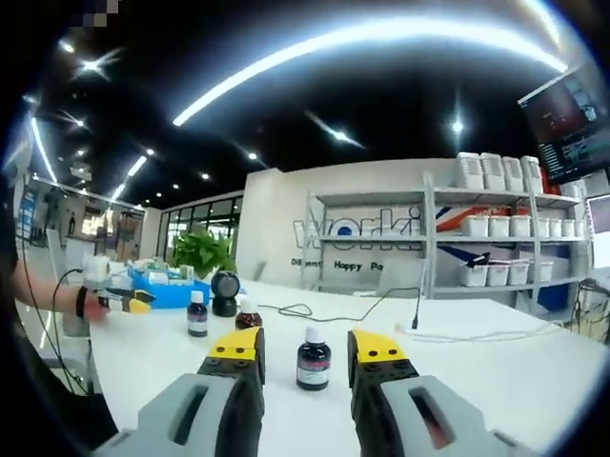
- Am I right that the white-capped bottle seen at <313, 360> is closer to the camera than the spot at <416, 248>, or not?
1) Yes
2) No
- 1) Yes
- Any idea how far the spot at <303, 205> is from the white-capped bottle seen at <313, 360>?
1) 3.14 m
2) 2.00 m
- 1) 3.14 m
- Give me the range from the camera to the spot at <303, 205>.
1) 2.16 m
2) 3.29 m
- 2) 3.29 m
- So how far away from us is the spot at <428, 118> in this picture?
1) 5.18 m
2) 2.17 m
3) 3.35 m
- 2) 2.17 m
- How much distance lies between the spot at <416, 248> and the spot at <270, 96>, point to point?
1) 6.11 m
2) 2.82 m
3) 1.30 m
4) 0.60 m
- 2) 2.82 m
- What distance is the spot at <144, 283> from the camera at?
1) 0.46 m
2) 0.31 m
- 1) 0.46 m
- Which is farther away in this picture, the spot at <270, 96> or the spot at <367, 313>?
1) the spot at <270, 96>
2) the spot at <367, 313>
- 1) the spot at <270, 96>
